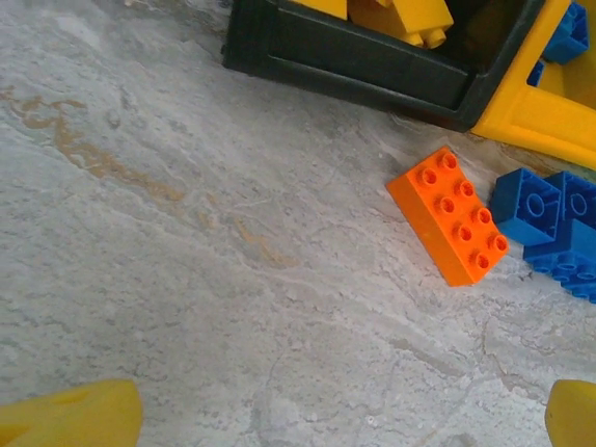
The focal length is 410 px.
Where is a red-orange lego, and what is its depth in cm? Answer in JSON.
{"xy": [449, 215], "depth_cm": 19.1}
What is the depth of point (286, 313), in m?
0.17
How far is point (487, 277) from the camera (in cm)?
22.5
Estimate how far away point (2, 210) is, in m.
0.14
